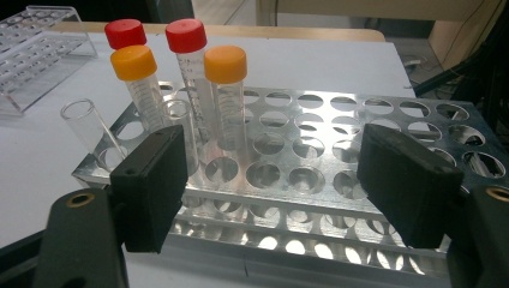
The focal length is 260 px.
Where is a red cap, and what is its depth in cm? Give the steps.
Pixel: (186, 37)
Opposite edges: (167, 36), (205, 36)
Apparent span = 205 - 167 = 38 px
Physical span ≈ 2.0 cm
Depth = focal length × physical span / apparent span = 260 × 2.0 / 38 = 13.7 cm
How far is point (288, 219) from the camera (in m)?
0.139
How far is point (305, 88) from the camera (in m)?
0.329
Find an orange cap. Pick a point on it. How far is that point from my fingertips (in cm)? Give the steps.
Where the fingertips would meet: at (274, 159), depth ≈ 11.2 cm
Orange cap: at (225, 57), depth ≈ 12.4 cm
Forward = object depth - fingertip depth = 12.4 - 11.2 = 1.2 cm
Right of the fingertips ≈ -2.3 cm
Down from the fingertips ≈ -4.8 cm
Distance = √(forward² + right² + down²) = √(1.2² + (-2.3)² + (-4.8)²) = 5.5 cm
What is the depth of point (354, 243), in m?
0.134
